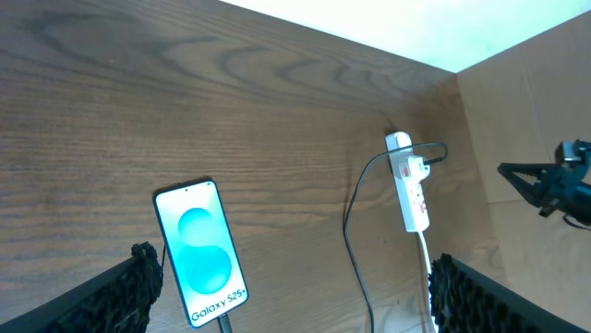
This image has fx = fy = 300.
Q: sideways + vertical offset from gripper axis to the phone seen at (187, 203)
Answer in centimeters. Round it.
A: left: 13 and down: 12
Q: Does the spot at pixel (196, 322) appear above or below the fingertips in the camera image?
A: below
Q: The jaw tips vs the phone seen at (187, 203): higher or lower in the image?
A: lower
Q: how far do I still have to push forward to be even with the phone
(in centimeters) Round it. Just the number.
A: 23
